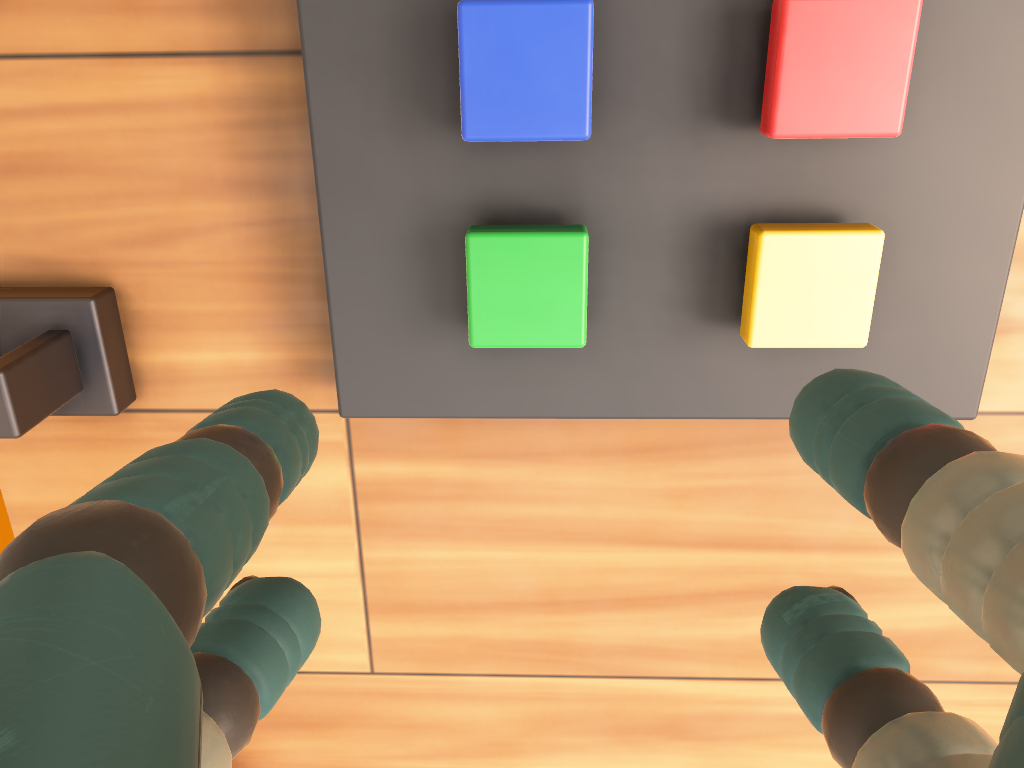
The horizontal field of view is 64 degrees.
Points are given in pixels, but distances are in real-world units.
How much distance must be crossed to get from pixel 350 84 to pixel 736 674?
311mm

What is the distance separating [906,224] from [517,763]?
12.34 inches

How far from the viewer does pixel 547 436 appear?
345 millimetres

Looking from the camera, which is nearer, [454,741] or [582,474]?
[582,474]

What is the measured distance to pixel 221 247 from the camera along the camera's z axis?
0.32 metres

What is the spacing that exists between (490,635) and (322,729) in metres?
0.10

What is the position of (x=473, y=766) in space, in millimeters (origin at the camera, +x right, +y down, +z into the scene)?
(-20, 196, 418)

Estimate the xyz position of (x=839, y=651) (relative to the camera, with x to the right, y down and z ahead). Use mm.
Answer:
(46, 38, 115)

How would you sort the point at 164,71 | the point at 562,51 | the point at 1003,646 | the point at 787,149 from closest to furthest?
1. the point at 1003,646
2. the point at 562,51
3. the point at 787,149
4. the point at 164,71

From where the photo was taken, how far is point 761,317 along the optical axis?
0.884ft

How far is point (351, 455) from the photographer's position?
0.35 meters

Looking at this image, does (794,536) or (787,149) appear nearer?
(787,149)

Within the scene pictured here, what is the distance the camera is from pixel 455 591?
14.84 inches

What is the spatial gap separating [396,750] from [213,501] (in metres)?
0.37

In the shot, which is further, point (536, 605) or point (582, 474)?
point (536, 605)

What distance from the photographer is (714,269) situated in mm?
284

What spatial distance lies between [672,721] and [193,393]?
0.28 meters

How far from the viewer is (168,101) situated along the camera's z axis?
298mm

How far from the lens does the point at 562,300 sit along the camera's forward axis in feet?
0.89

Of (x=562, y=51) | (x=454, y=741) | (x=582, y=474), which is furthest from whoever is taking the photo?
(x=454, y=741)

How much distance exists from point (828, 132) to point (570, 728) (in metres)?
0.30

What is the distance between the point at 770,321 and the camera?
27.0 centimetres

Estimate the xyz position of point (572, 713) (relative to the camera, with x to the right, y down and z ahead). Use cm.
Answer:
(3.0, 16.3, 40.2)
